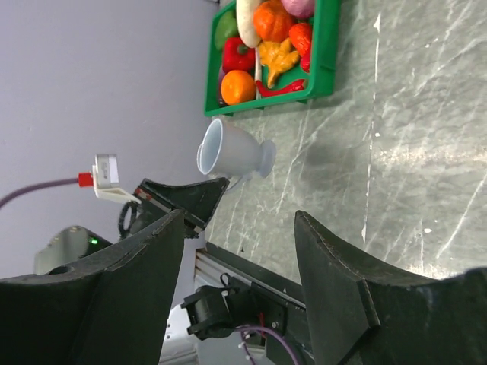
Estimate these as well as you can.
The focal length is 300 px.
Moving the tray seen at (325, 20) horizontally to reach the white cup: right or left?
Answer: left
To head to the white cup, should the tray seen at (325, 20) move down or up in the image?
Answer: down
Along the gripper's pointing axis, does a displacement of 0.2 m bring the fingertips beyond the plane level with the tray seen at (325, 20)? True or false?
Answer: False
